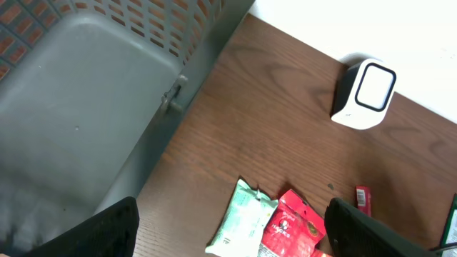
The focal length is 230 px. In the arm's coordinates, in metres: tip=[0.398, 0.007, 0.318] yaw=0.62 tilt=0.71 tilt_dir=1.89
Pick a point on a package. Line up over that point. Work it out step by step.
Package: at (235, 243)
Where the gripper would land: (181, 186)
Error right in the picture ≈ 0.090 m
Error up in the picture ≈ -0.090 m
Picture right, in the arm's axes = (cos(yaw), sin(yaw)) = (cos(0.62), sin(0.62)) = (0.814, 0.581)
Picture up, in the arm's axes = (-sin(yaw), cos(yaw)) = (-0.581, 0.814)
Move = error right × picture right + error up × picture up = 0.090 × (0.814, 0.581) + (-0.090) × (-0.581, 0.814) = (0.126, -0.021) m
Target = tip + move = (0.398, 0.007) + (0.126, -0.021) = (0.524, -0.014) m
Length of the move = √(0.126² + (-0.021)²) = 0.128 m
Lined up to begin with (within 0.02 m)? 0.128 ≥ 0.02, so no
